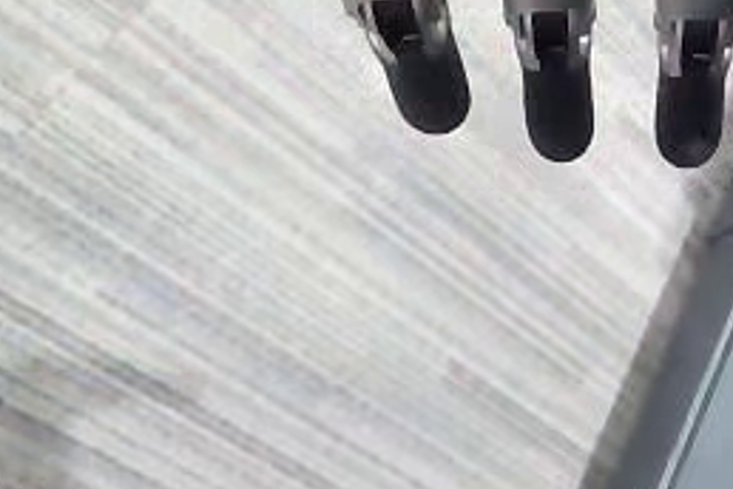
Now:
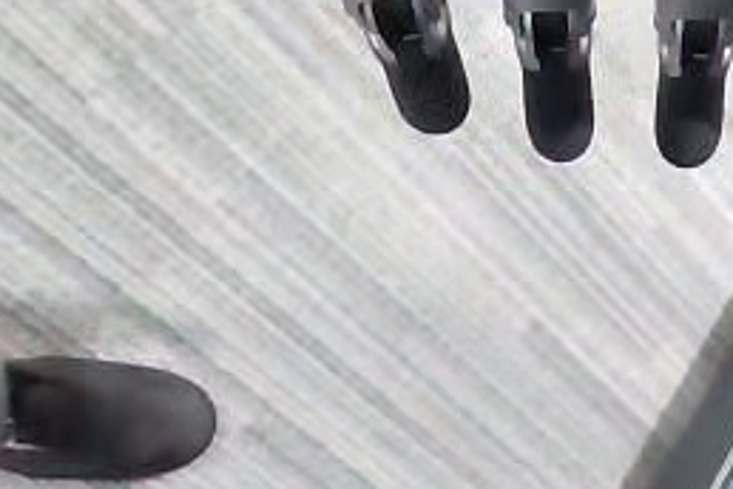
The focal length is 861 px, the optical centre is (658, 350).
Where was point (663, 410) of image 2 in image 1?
[600, 433]
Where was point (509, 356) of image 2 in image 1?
[432, 404]
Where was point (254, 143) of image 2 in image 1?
[127, 228]
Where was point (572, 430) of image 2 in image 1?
[508, 468]
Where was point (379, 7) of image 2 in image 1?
on the gripper
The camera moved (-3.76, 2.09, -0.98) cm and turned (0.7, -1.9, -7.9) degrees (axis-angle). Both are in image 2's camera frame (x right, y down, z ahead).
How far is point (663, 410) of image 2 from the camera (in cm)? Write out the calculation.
Match in image 1: (600, 433)
Lens distortion: small
Corrected for the turn = (600, 433) rotated by (-0.7, 1.9, 7.9) degrees = (617, 437)
Parallax in x = 617 - 663 = -46 px
Pixels from centre = 617 - 658 = -41 px
Depth = (focal length * move right - pixels from centre * move ahead) / parallax = (861 * (-3.76) - (-41) * (-0.98)) / (-46) = (-3237.36 - 40.18) / (-46) = -3277.54 / (-46) = 71.3 cm
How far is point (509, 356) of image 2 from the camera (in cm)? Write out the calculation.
Match in image 1: (432, 404)
Lens distortion: small
Corrected for the turn = (432, 404) rotated by (-0.7, 1.9, 7.9) degrees = (456, 385)
Parallax in x = 456 - 509 = -53 px
Pixels from centre = 456 - 658 = -202 px
Depth = (focal length * move right - pixels from centre * move ahead) / parallax = (861 * (-3.76) - (-202) * (-0.98)) / (-53) = (-3237.36 - 197.96) / (-53) = -3435.32 / (-53) = 64.8 cm
